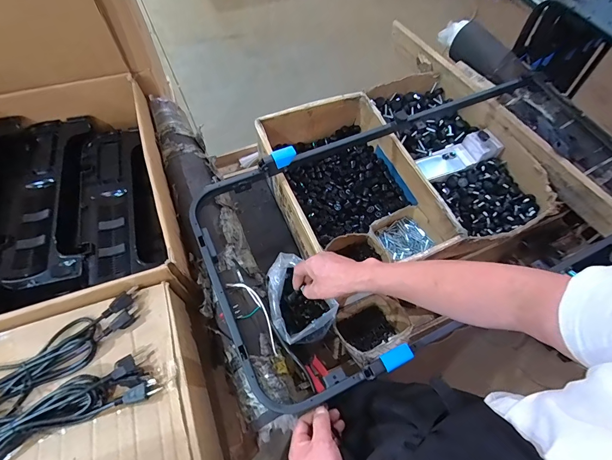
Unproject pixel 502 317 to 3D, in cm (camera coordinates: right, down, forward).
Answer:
(25.8, 11.5, 43.4)

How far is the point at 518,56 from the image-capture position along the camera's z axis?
112.1 centimetres

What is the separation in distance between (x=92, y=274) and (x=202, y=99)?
1596 millimetres

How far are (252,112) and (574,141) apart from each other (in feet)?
4.901

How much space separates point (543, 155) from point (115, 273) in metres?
1.123

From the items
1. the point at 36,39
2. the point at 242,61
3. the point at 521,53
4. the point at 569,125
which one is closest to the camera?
the point at 36,39

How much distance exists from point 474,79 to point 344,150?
1.784 feet

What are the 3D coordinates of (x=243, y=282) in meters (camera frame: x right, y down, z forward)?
(-0.127, 0.106, 0.668)

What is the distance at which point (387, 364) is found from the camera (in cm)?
54.8

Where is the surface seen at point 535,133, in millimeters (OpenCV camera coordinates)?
(642, -269, 925)

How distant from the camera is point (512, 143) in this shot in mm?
975

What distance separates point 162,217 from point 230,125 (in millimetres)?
1438

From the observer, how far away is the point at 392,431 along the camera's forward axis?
19.54 inches

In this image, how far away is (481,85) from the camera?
1.139 m

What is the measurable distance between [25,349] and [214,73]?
2076 millimetres

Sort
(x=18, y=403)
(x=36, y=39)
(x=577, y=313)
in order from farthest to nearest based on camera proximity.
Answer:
(x=36, y=39) > (x=18, y=403) > (x=577, y=313)

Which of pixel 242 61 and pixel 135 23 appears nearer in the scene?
pixel 135 23

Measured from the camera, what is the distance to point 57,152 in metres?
0.827

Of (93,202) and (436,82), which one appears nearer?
(93,202)

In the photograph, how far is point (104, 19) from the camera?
736mm

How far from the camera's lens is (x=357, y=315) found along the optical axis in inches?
34.27

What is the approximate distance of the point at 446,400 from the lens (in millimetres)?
440
